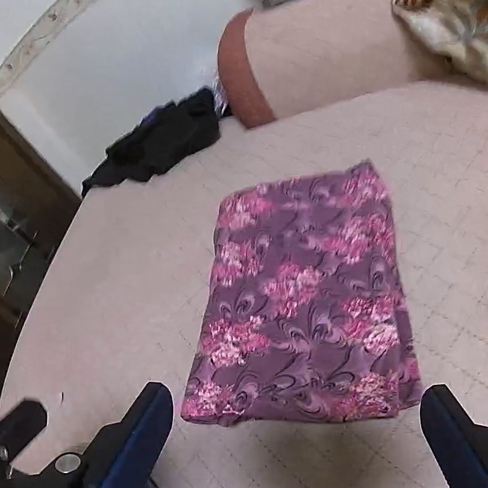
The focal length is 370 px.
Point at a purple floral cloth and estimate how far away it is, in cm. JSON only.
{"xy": [304, 334], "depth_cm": 35.2}
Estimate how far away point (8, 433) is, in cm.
12.3
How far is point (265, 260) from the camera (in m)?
0.41
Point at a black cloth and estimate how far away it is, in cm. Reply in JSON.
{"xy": [177, 130], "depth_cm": 73.2}
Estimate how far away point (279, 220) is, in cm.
42.9
